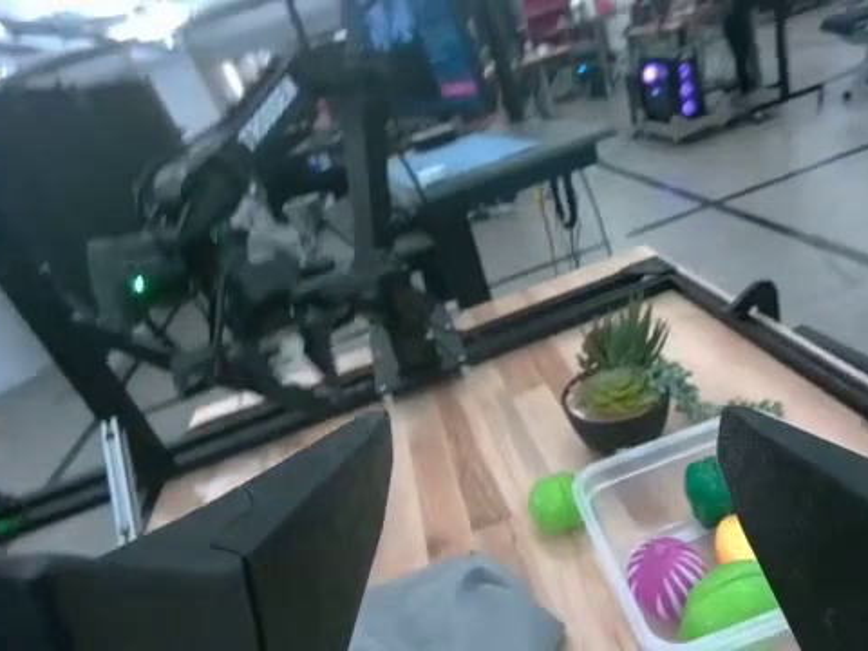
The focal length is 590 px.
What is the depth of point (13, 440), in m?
3.144
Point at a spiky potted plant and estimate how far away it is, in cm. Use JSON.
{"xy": [613, 398], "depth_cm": 51.9}
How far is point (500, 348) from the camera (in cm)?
79.7
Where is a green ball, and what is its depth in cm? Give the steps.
Location: (554, 509)
Endpoints: (548, 476), (558, 531)
Size in the image = √((558 - 548)² + (531 - 476)²) = 56 px
Actual size ≈ 4.5 cm
Distance from the camera = focal length · actual size / size in the image = 590 · 4.5 / 56 = 47.4 cm
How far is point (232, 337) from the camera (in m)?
0.518
